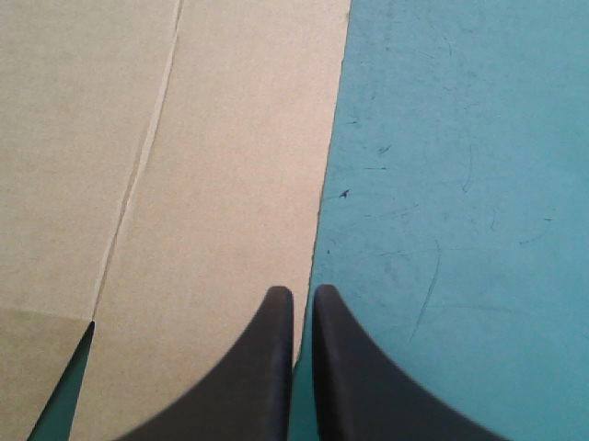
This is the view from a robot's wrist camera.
depth at the surface at (100, 277) (millimetres): 232
viewer distance to the surface at (247, 104) (millimetres): 257
distance camera to the surface at (360, 366) (millimetres): 81
the surface at (402, 71) distance from the surface at (360, 366) (millimetres): 211
the surface at (402, 71) distance to camera (millimetres): 258
the surface at (445, 23) depth (from camera) (millimetres): 266
nearer of the surface at (571, 414) and the surface at (34, 144): surface at (571, 414)
estimated 3D distance, the surface at (34, 144) to the surface at (571, 414) (millimetres): 301
